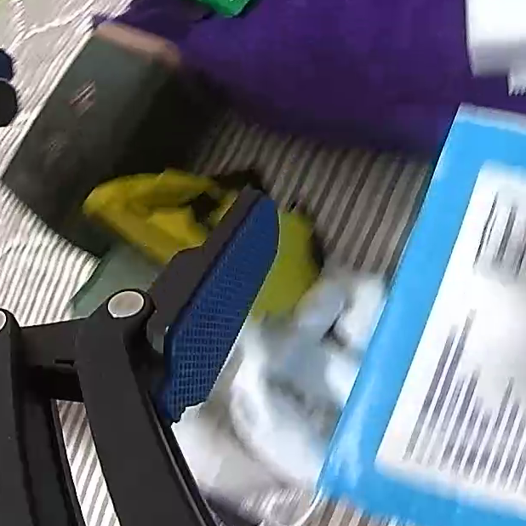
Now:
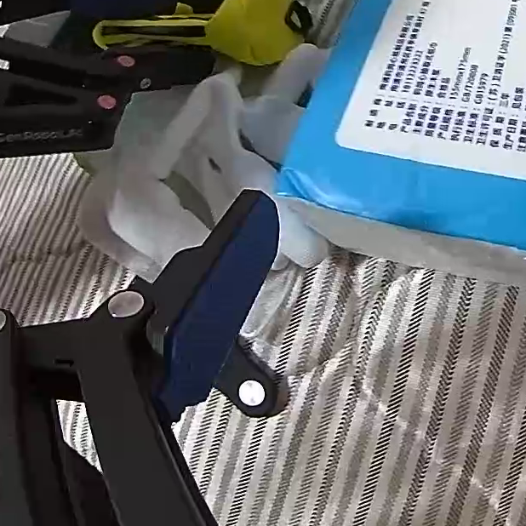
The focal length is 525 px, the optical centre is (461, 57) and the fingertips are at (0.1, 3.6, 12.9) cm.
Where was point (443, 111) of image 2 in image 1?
[482, 448]
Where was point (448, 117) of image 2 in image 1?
[487, 455]
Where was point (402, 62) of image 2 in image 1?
[443, 388]
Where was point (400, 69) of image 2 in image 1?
[441, 396]
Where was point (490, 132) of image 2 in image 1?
[524, 474]
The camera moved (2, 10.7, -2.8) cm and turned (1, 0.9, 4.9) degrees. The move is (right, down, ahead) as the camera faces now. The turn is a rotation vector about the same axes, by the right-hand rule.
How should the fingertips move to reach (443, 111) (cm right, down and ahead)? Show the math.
Match in image 1: (482, 448)
Lens distortion: too large to triangulate
Depth by eye: about 15.7 cm
Right of the camera = (x - centre x) * depth / focal length = (443 - 461) * 15.7 / 525 = -0.5 cm
Down from the camera = (y - centre y) * depth / focal length = (111 - 57) * 15.7 / 525 = 1.6 cm
Offset = (right, down, depth) - fingertips = (-0.5, 1.6, 15.7) - (0.1, 3.6, 12.9) = (-0.6, -2.0, 2.8) cm
Would closing now pinch that exact spot? no
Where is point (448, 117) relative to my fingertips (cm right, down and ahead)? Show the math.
Match in image 1: (487, 455)
Lens distortion: too large to triangulate
Depth by eye: about 15.5 cm
Right of the camera = (x - centre x) * depth / focal length = (448 - 461) * 15.5 / 525 = -0.4 cm
Down from the camera = (y - centre y) * depth / focal length = (117 - 57) * 15.5 / 525 = 1.8 cm
Offset = (right, down, depth) - fingertips = (-0.4, 1.8, 15.5) - (0.1, 3.6, 12.9) = (-0.5, -1.8, 2.6) cm
Would closing now pinch that exact spot? no
